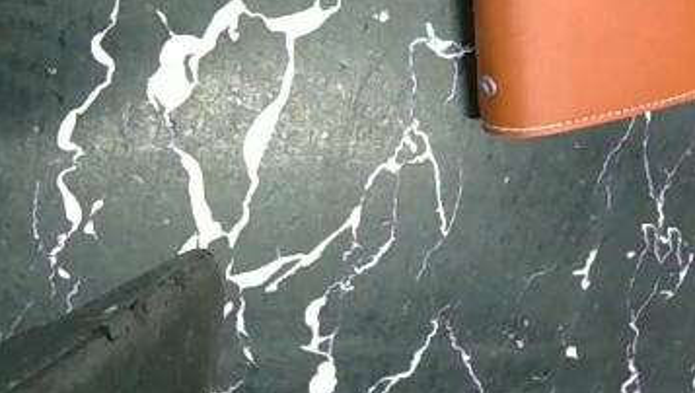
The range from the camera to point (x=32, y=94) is 0.21 metres.
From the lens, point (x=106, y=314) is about 0.11 metres away.
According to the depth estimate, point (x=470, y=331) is 0.29 metres from the camera.
